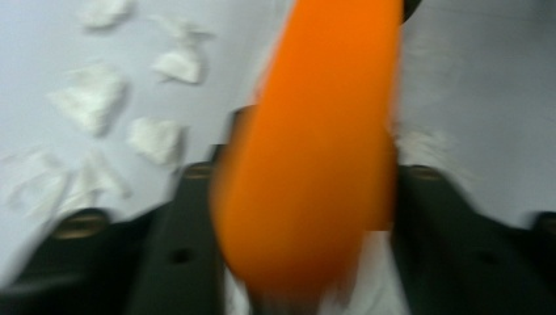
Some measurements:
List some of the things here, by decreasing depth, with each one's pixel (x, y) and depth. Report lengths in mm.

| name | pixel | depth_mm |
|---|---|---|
| crumpled white paper piece | [97, 88] | 206 |
| crumpled white paper piece | [184, 63] | 200 |
| crumpled white paper piece | [33, 183] | 195 |
| crumpled white paper piece | [95, 176] | 191 |
| crumpled white paper piece | [159, 141] | 187 |

